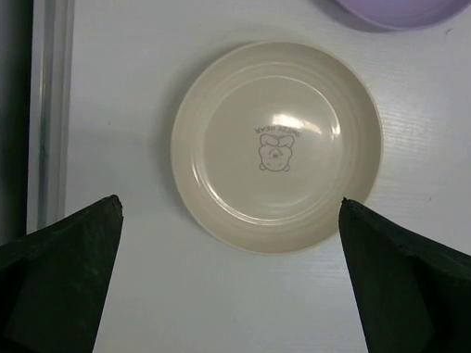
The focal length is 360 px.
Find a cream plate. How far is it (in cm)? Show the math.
Pixel: (277, 133)
Edge pixels: (203, 226), (346, 66)
Span in pixels = sqrt((346 - 203)^2 + (226 - 66)^2) = 215 px
Actual span: about 19.8 cm
Depth = focal length * actual span / span in pixels = 360 * 19.8 / 215 = 33.2 cm
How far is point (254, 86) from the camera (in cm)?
33.6
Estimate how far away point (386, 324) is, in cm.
10.1
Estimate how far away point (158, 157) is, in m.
0.339
